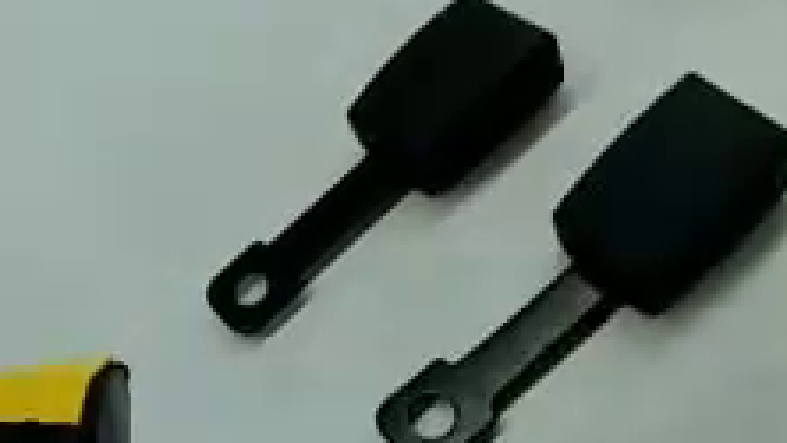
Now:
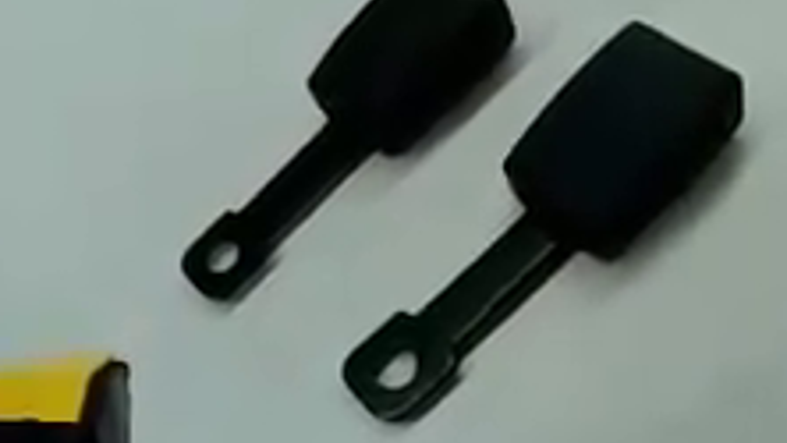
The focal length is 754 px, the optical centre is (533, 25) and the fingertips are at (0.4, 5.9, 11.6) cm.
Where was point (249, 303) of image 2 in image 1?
[278, 338]
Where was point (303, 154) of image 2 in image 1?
[339, 187]
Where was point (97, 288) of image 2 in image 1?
[115, 305]
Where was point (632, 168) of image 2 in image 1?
[683, 226]
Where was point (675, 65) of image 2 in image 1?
[731, 121]
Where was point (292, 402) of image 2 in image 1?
out of view
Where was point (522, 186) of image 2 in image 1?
[570, 237]
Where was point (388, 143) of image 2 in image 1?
[428, 182]
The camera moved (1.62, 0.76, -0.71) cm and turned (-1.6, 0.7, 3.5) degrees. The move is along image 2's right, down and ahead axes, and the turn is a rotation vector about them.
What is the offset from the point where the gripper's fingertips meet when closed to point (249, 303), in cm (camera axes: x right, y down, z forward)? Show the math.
Match in image 1: (278, 338)
Lens distortion: too large to triangulate
Estimated depth ≈ 23.6 cm
Right of the camera ≈ -9.8 cm
Down from the camera ≈ 9.6 cm
From the fingertips = (right, down, depth) − fingertips = (-9.8, 9.6, 23.6) − (0.4, 5.9, 11.6) = (-10.2, 3.7, 12.0) cm
Between the fingers? no
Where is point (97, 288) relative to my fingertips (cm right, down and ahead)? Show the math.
Match in image 1: (115, 305)
Lens distortion: too large to triangulate
Estimated depth ≈ 24.3 cm
Right of the camera ≈ -16.8 cm
Down from the camera ≈ 10.1 cm
From the fingertips = (right, down, depth) − fingertips = (-16.8, 10.1, 24.3) − (0.4, 5.9, 11.6) = (-17.2, 4.2, 12.7) cm
Between the fingers? no
